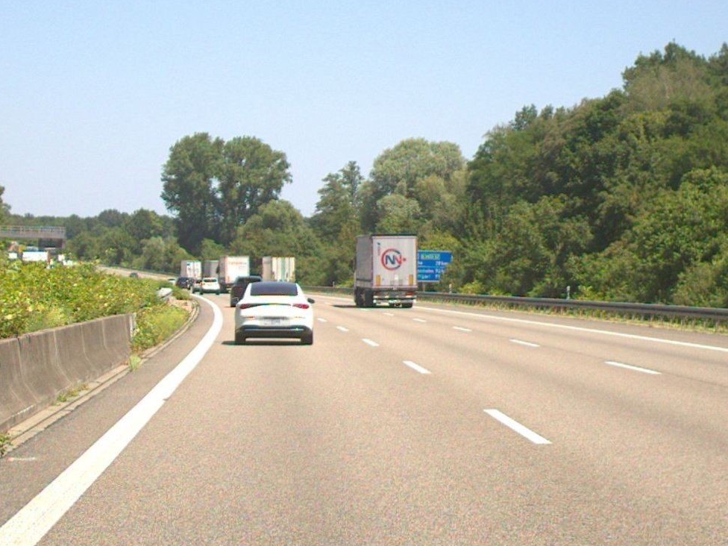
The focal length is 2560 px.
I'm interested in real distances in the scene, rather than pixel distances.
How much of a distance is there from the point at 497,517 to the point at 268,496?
2.15 m

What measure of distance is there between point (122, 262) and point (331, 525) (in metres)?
33.3

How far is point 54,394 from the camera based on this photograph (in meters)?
28.6

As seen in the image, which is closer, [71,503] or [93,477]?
[71,503]

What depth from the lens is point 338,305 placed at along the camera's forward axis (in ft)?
188

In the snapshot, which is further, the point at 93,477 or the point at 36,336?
the point at 36,336

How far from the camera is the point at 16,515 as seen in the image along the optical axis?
53.9ft

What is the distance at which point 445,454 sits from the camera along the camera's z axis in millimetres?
22097

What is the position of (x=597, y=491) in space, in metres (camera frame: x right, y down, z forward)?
(1.67, 1.56, 18.34)

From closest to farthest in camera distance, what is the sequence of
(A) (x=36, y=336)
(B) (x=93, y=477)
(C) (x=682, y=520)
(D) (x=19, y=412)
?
(C) (x=682, y=520), (B) (x=93, y=477), (D) (x=19, y=412), (A) (x=36, y=336)

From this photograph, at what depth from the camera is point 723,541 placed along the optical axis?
49.2ft

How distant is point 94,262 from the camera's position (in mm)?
40409

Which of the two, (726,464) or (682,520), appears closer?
(682,520)

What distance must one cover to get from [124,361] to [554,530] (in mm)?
25159

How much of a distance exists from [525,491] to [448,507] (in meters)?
1.21

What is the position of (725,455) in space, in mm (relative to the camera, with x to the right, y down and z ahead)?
(3147, 1575, 22281)

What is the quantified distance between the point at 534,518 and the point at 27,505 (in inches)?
134

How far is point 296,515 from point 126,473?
11.5 ft

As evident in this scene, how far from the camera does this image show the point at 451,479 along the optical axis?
19681mm

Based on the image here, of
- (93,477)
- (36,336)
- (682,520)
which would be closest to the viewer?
(682,520)

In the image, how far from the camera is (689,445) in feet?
77.8

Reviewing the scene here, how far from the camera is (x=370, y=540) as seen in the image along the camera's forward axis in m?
15.0

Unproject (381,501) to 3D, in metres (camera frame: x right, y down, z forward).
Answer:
(0.12, 1.57, 17.62)
